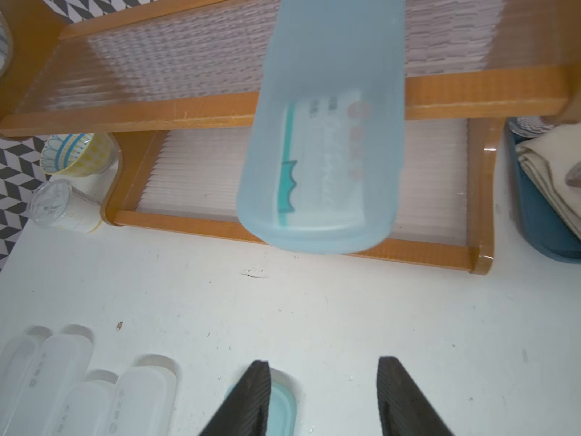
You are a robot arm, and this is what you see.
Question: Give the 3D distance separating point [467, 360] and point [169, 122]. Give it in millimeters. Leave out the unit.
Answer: 296

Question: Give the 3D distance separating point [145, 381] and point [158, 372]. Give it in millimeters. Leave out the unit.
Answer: 19

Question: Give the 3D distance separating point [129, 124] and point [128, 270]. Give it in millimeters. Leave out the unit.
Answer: 238

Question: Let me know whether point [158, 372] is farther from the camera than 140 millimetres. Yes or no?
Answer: Yes

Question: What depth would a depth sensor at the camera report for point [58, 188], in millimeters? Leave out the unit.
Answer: 372

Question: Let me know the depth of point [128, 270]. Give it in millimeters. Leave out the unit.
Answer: 351

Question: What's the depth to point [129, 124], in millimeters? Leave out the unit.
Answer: 188

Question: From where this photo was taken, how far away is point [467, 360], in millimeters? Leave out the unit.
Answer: 203

